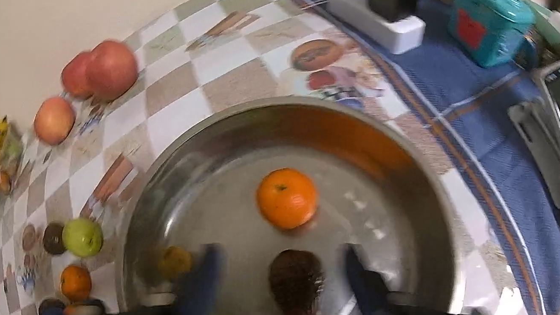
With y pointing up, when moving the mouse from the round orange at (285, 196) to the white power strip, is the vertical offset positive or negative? positive
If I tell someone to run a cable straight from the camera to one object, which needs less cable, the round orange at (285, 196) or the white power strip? the round orange
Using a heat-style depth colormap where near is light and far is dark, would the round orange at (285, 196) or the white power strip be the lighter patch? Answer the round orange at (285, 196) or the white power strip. the round orange
